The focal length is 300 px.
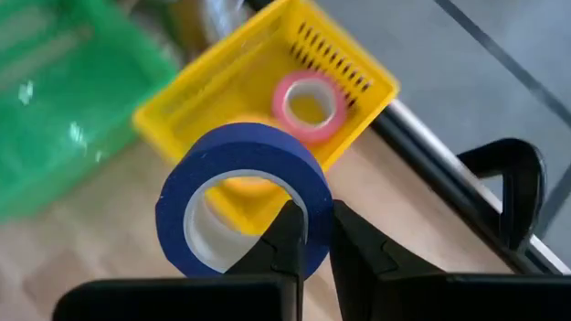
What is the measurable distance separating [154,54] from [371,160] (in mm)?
186

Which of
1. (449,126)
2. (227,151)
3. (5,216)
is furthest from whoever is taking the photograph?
(449,126)

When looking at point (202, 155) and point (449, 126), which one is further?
point (449, 126)

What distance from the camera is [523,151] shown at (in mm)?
235

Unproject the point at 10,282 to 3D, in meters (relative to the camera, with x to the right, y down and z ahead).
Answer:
(-0.184, 0.081, 0.201)

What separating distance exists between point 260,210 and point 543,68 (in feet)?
5.22

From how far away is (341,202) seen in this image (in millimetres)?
102

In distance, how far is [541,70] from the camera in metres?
1.25

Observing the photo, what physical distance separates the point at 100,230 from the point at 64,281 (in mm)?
39

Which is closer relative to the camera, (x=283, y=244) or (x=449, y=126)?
(x=283, y=244)

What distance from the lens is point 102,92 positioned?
23.7 centimetres

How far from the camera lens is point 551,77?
1.24 meters

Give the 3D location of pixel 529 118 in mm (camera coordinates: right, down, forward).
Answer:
(993, -171, 1175)

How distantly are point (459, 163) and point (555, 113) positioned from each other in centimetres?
137.4

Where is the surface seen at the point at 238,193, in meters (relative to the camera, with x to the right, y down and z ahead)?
(-0.036, 0.025, 0.231)

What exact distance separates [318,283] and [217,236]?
138 mm

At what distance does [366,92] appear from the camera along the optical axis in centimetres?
23.0

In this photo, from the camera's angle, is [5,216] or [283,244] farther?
[5,216]

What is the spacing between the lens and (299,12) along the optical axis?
0.742 feet

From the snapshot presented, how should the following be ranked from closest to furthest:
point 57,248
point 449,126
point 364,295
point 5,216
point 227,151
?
point 364,295, point 227,151, point 5,216, point 57,248, point 449,126

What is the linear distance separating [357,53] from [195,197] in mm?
168

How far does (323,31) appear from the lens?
0.22 m

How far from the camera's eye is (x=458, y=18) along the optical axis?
4.101 ft
